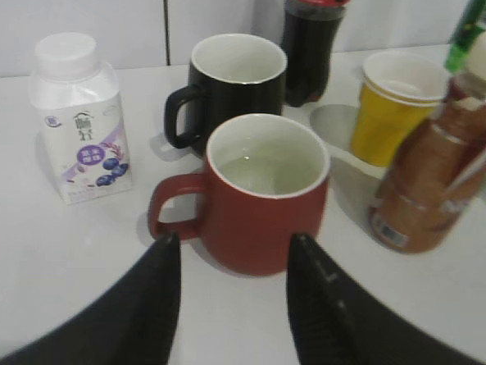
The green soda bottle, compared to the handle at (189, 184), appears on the right side in the image.
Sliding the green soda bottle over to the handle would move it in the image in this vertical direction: down.
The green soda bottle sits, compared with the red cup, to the right in the photo.
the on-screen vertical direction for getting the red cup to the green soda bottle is up
